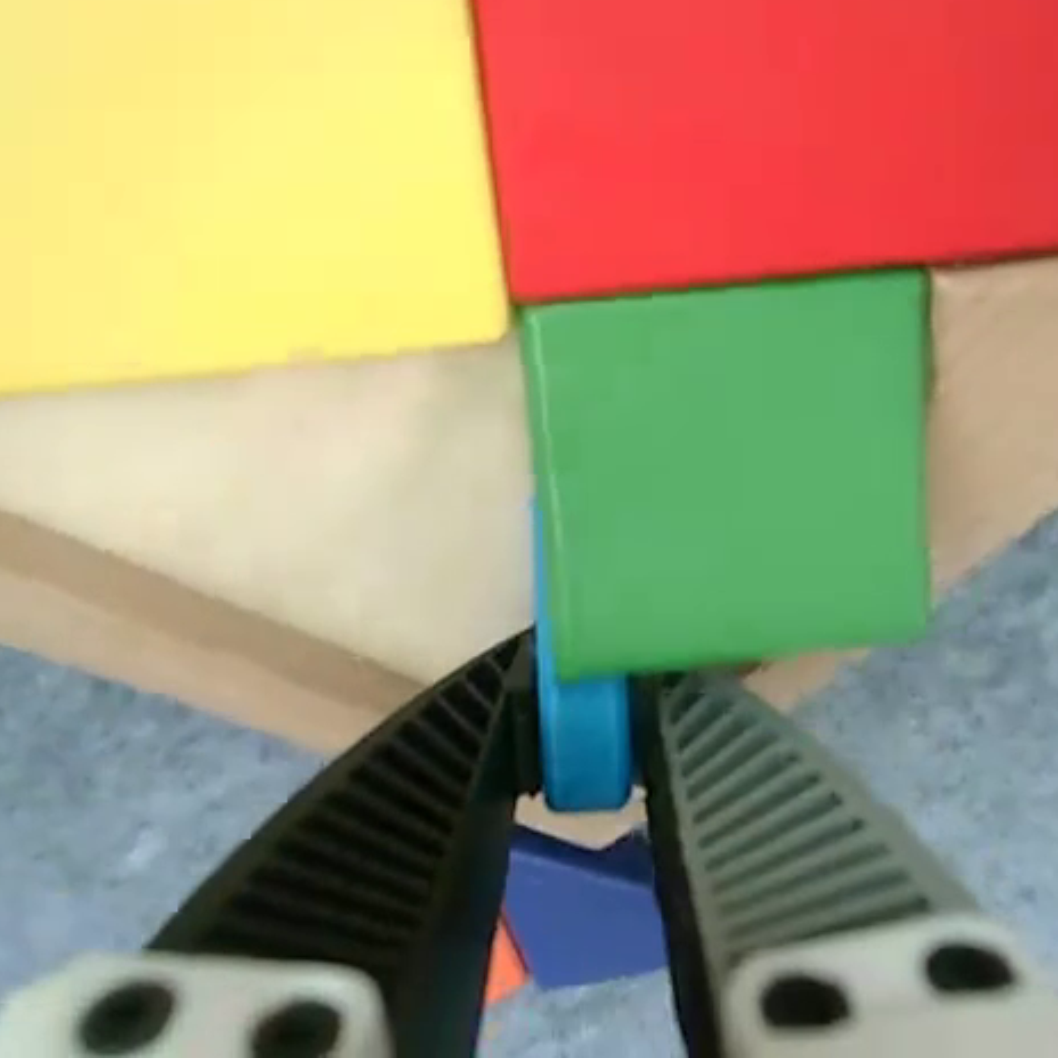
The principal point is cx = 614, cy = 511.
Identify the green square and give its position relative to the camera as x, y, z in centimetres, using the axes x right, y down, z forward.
1.1, -0.3, 9.5
